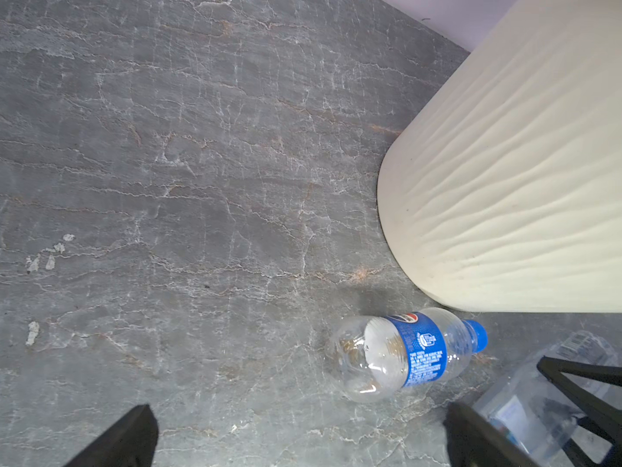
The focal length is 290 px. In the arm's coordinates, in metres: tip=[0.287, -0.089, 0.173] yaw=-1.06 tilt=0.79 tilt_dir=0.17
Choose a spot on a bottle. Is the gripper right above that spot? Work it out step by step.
Bottle: at (385, 353)
Going straight down, the gripper lands at: (228, 376)
Gap right in the image ≈ 0.108 m
Gap up in the image ≈ 0.017 m
Image right, in the arm's axes = (cos(yaw), sin(yaw)) = (cos(-1.06), sin(-1.06)) = (0.489, -0.872)
Image up, in the arm's axes = (-sin(yaw), cos(yaw)) = (0.872, 0.489)
Move = gap right * image right + gap up * image up = 0.108 * (0.489, -0.872) + 0.017 * (0.872, 0.489) = (0.068, -0.086) m
Target = tip + move = (0.287, -0.089) + (0.068, -0.086) = (0.355, -0.175) m
Length of the move = sqrt(0.068^2 + (-0.086)^2) = 0.110 m
Lined up (within 0.02 m)? 0.110 >= 0.02, so no
